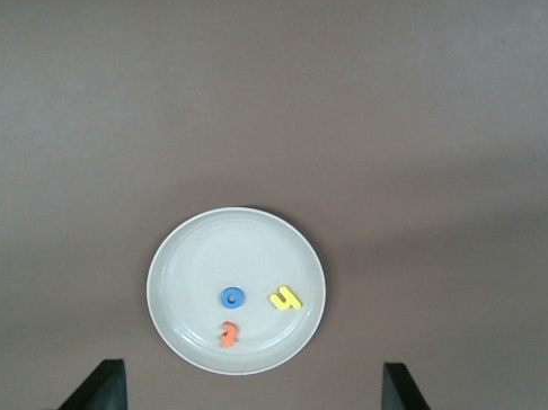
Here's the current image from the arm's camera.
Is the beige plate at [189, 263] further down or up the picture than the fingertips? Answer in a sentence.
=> The beige plate at [189, 263] is further up in the picture.
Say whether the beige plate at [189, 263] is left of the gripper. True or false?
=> true
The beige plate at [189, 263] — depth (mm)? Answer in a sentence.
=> Seen from the camera, the beige plate at [189, 263] lies at a depth of 496 mm.
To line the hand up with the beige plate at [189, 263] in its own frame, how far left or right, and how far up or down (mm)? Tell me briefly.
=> You'd move 96 mm to the left and 35 mm down.
